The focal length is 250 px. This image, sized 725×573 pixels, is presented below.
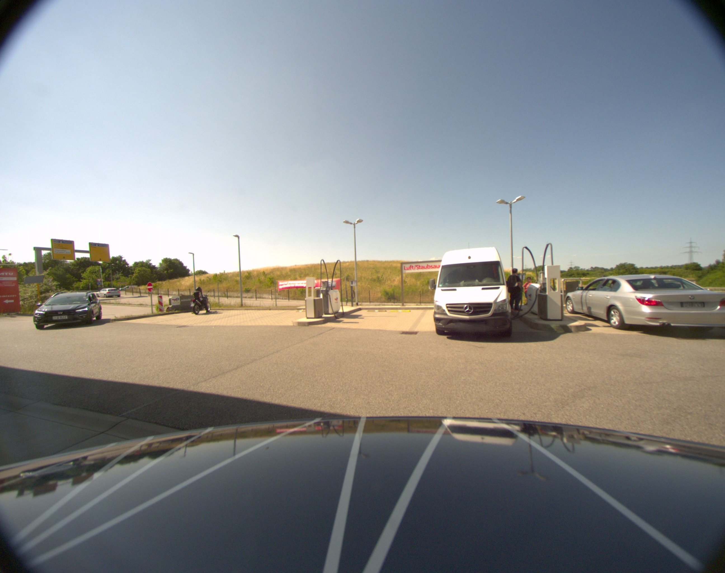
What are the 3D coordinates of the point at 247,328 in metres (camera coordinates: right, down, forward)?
(-4.79, 1.59, 10.48)

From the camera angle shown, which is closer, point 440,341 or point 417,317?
point 440,341

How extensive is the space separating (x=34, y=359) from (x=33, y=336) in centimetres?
625

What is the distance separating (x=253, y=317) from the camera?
1393 cm

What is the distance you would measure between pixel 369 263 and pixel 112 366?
52.1 m

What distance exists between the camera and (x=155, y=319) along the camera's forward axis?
14.5 meters

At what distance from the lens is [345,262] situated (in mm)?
60657

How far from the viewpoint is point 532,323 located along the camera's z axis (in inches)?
307

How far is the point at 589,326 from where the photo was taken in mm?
7785

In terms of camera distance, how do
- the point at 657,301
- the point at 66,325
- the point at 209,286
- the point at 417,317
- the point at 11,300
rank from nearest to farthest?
1. the point at 657,301
2. the point at 417,317
3. the point at 66,325
4. the point at 11,300
5. the point at 209,286

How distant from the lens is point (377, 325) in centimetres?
965

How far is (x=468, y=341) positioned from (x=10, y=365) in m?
11.4

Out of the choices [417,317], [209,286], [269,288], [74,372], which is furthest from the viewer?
[209,286]

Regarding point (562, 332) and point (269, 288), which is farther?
point (269, 288)

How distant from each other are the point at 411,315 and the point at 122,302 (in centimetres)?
3925

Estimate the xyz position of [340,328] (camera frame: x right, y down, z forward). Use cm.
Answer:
(-89, 147, 955)

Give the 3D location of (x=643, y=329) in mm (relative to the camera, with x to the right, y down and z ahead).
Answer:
(7808, 1123, 7114)

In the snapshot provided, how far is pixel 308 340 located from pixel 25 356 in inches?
306

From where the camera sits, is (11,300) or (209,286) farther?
(209,286)

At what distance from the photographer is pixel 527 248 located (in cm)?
905

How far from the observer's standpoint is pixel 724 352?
5013 mm

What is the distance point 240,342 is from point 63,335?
907cm

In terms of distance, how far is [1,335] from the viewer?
36.2 ft
